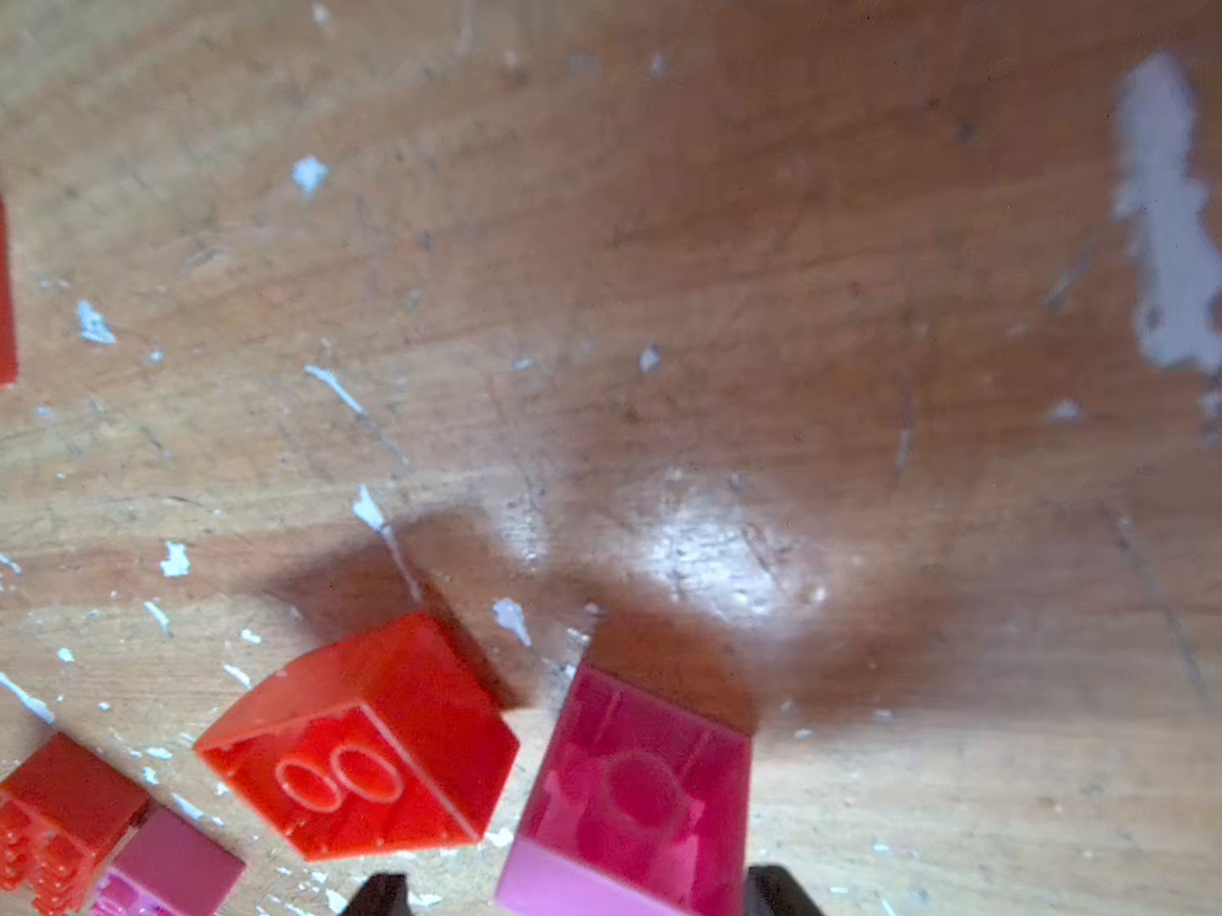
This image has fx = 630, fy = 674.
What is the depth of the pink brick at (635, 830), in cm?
8.6
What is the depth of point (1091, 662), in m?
0.082
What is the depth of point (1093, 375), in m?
0.066
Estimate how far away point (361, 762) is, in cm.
11.0
